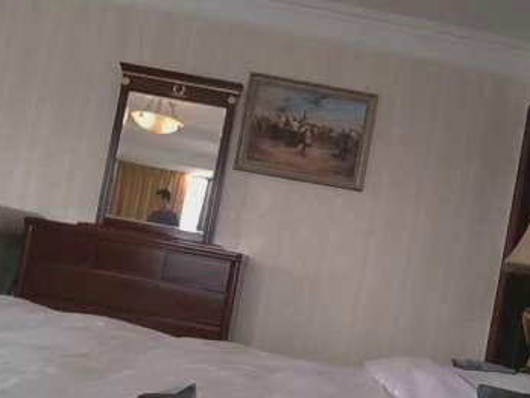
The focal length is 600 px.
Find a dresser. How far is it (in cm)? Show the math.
Location: (129, 274)
Edge pixels: (24, 252), (236, 299)
Size in pixels = √((236 - 24)² + (299 - 252)²) = 217 px
Real size ≈ 115.2 cm
Depth = focal length · real size / size in pixels = 600 · 115.2 / 217 = 318.5 cm
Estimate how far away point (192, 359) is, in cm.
127.0
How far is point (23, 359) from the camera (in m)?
0.99
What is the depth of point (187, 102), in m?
3.62
